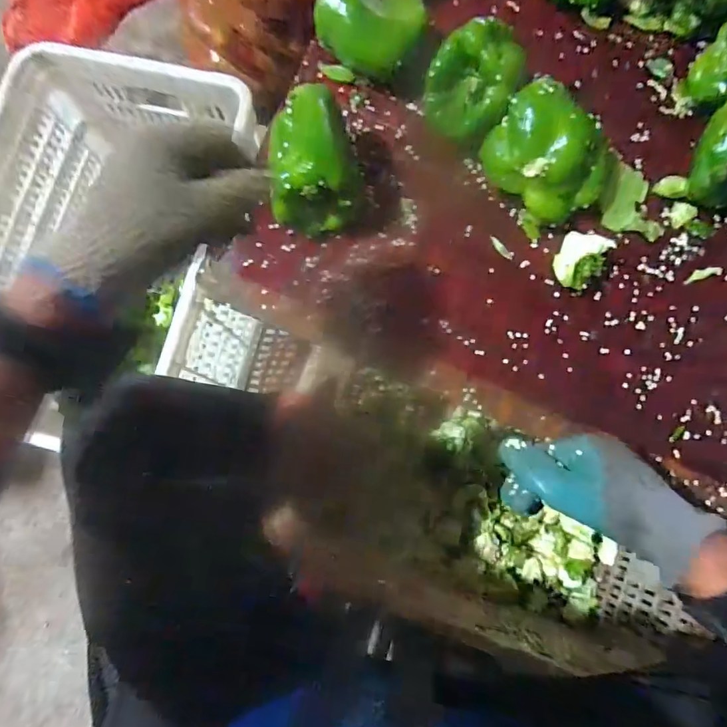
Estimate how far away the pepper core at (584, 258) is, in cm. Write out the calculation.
Edges: (595, 233), (567, 289)
Physical size ≈ 5.8 cm
Size in pixels = √((595 − 567)² + (289 − 233)²) = 63 px
Focal length ≈ 450 px
Distance from the camera = focal length × physical size / size in pixels = 450 × 5.8 / 63 = 41.4 cm
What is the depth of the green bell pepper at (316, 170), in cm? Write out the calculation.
Edges: (310, 83), (320, 237)
Physical size ≈ 15.0 cm
Size in pixels = √((320 − 310)² + (237 − 83)²) = 154 px
Distance from the camera = focal length × physical size / size in pixels = 450 × 15.0 / 154 = 43.8 cm
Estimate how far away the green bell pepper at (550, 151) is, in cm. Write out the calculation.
Edges: (503, 116), (599, 197)
Physical size ≈ 11.6 cm
Size in pixels = √((599 − 503)² + (197 − 116)²) = 126 px
Distance from the camera = focal length × physical size / size in pixels = 450 × 11.6 / 126 = 41.4 cm
